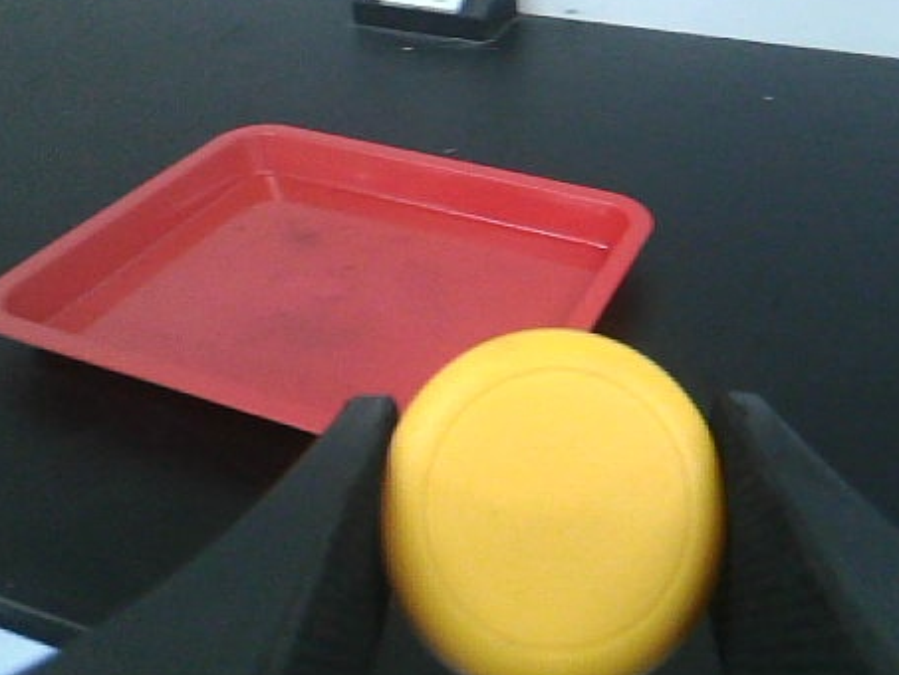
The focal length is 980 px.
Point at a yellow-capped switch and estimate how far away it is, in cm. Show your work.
Pixel: (554, 517)
Edges: (384, 516), (723, 516)
Span in pixels = 723 − 384 = 339 px
Physical span ≈ 3.5 cm
Depth = focal length × physical span ÷ span in pixels = 980 × 3.5 ÷ 339 = 10.1 cm
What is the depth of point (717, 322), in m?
0.586
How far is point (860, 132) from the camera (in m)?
0.799
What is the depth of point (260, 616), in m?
0.074
